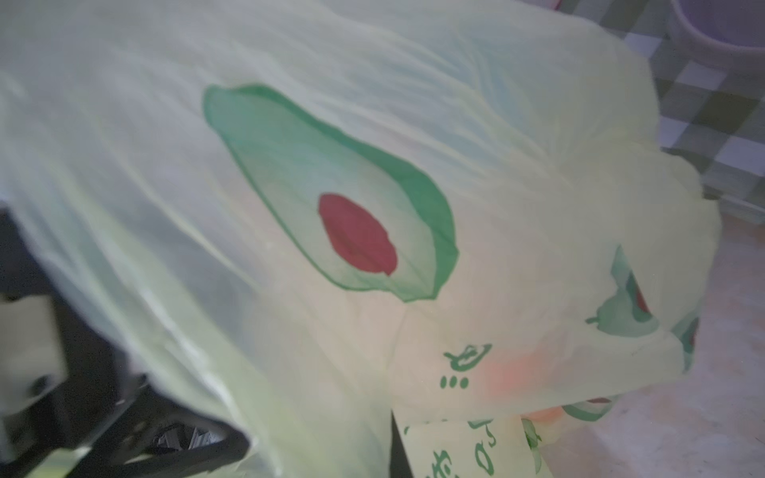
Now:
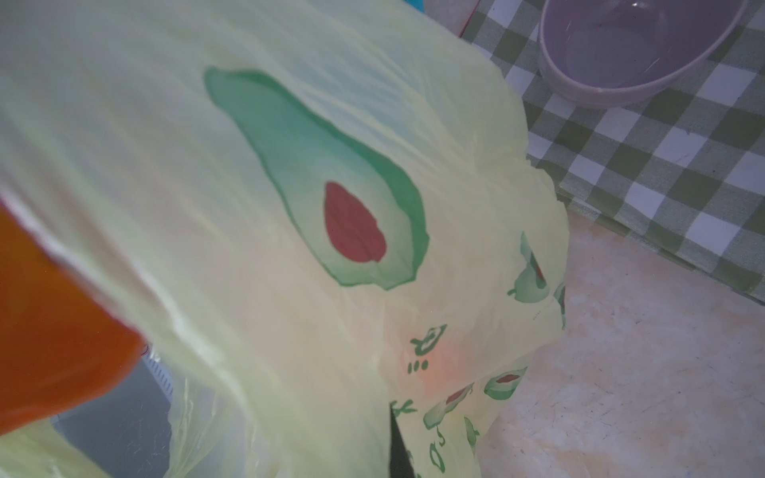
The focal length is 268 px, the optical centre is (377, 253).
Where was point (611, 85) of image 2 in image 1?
out of view
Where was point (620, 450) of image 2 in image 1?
out of view
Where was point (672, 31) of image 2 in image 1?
out of view
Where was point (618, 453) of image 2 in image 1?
out of view
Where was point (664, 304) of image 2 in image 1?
out of view
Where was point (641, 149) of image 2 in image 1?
out of view
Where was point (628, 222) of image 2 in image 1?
out of view
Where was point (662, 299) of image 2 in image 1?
out of view
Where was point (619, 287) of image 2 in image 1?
out of view
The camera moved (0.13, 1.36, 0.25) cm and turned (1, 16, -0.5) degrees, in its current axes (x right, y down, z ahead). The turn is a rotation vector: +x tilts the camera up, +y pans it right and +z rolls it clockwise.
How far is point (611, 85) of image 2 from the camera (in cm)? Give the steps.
Match in image 1: out of view, so can't triangulate
Depth ≈ 22.0 cm
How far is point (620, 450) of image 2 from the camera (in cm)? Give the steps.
Match in image 1: out of view, so can't triangulate
Depth ≈ 23.8 cm
